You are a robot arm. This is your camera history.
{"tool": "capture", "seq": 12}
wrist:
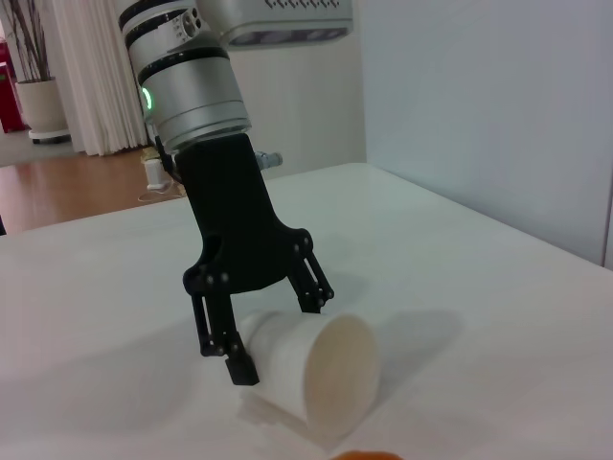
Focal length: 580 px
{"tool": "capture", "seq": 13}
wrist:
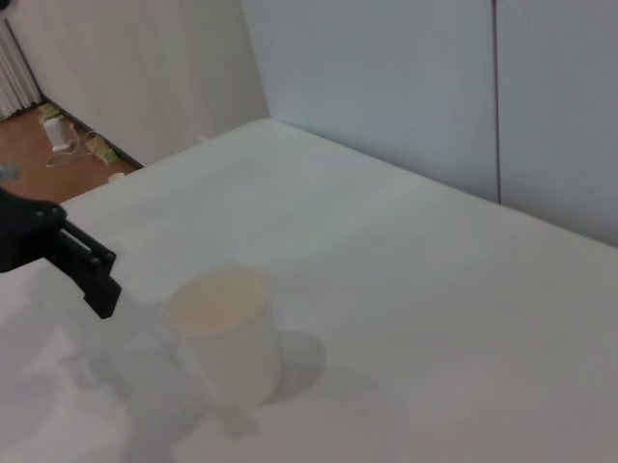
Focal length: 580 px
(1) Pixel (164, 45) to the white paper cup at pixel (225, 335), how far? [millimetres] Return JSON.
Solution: {"value_mm": 1070}
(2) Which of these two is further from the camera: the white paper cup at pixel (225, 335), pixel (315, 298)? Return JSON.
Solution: {"value": "pixel (315, 298)"}
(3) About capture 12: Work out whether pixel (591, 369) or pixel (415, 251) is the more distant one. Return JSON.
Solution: {"value": "pixel (415, 251)"}
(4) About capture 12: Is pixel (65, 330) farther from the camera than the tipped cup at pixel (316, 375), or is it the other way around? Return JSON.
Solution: {"value": "pixel (65, 330)"}
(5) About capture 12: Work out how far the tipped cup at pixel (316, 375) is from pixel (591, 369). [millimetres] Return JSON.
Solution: {"value_mm": 186}
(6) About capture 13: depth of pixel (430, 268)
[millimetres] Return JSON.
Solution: {"value_mm": 488}
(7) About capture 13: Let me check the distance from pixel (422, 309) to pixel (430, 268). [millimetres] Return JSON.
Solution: {"value_mm": 51}
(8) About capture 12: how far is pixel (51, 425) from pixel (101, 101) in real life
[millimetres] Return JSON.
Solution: {"value_mm": 3009}
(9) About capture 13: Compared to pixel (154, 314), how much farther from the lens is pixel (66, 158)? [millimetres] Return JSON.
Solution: {"value_mm": 1923}
